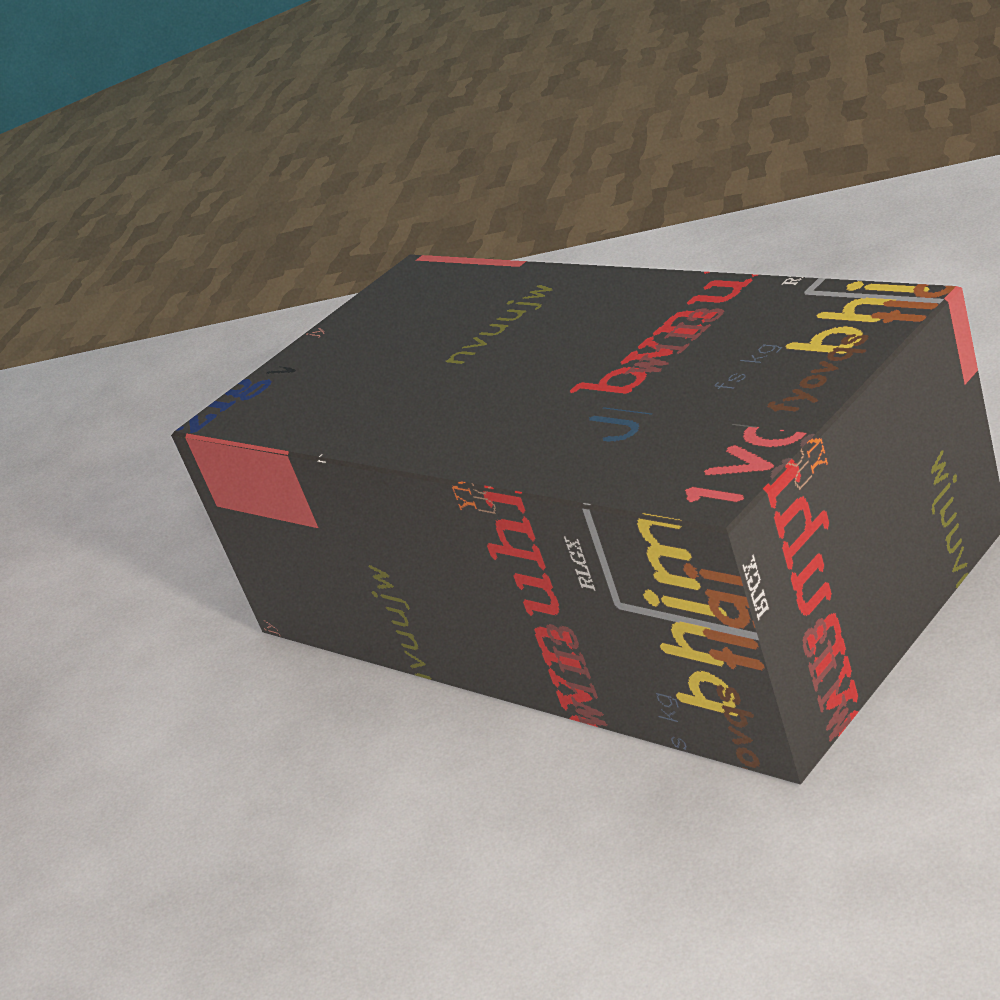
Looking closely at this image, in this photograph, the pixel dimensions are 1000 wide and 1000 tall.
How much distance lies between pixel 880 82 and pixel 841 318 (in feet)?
6.843

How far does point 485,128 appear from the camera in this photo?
8.831 feet

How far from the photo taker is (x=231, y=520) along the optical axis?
1.458 feet

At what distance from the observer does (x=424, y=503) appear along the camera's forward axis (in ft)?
1.262

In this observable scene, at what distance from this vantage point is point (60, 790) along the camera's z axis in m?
0.438

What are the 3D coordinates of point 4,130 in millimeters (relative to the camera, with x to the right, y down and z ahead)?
(-1001, -746, 3585)

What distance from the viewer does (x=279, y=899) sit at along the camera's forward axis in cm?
37.8

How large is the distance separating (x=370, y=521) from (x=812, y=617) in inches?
4.18

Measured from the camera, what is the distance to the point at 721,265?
57.5 cm

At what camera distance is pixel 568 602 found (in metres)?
0.372

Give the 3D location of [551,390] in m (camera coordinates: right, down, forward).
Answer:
(0.011, -0.024, 0.395)

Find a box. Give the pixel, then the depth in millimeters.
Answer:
[615,491], 350 millimeters

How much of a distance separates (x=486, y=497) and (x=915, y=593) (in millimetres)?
95

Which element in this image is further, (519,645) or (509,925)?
(519,645)

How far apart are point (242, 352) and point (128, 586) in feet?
0.474

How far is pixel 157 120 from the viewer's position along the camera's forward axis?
130.13 inches

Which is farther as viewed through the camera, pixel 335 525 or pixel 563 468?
pixel 335 525

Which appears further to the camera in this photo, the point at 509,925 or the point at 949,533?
the point at 949,533
